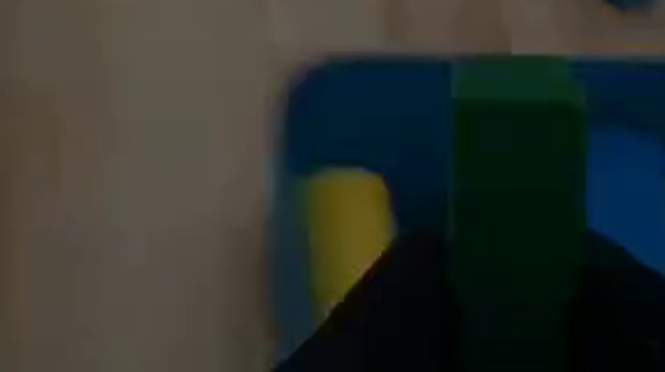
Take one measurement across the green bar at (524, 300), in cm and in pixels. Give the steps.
True span ~ 1.3 cm
Endpoints: (453, 299), (569, 301)
Apparent span = sqrt((569 - 453)**2 + (301 - 299)**2) = 116 px
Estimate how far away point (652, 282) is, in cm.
8.5
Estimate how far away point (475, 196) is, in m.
0.08
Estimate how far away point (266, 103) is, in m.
0.25
